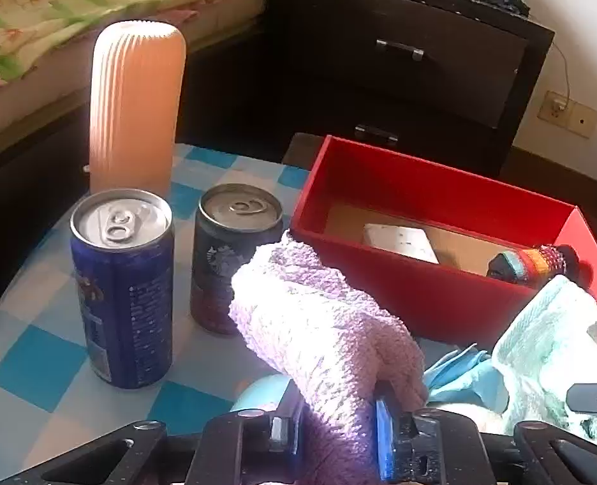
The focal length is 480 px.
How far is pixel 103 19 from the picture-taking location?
409 millimetres

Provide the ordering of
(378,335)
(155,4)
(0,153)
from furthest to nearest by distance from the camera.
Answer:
(155,4)
(0,153)
(378,335)

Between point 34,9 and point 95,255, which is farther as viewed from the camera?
point 34,9

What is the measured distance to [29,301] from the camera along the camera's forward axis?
311 mm

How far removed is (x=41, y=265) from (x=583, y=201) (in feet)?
4.452

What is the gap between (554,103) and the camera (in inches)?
44.43

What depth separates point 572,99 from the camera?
110.5 cm

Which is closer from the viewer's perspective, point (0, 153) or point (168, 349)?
point (168, 349)

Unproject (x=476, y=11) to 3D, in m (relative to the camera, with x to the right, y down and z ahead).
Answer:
(0.310, -0.426, 0.753)

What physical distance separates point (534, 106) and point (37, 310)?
49.35 inches

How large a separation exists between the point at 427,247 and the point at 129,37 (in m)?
0.299

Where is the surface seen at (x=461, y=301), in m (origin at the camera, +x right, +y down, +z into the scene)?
(0.117, 0.042, 0.330)

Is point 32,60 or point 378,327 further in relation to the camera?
point 32,60

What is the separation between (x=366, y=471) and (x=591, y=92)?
52.07 inches

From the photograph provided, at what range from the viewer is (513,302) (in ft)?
1.048

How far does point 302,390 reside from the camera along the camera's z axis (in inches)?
4.94

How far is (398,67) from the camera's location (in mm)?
844

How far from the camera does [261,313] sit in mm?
143

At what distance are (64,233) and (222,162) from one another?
199 millimetres

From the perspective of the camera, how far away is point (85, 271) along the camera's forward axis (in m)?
0.217

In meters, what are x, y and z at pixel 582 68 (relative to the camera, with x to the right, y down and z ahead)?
(0.741, -0.485, 1.055)

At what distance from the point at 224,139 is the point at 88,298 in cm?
67.8

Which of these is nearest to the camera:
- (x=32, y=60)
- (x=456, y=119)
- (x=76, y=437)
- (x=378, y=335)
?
(x=378, y=335)
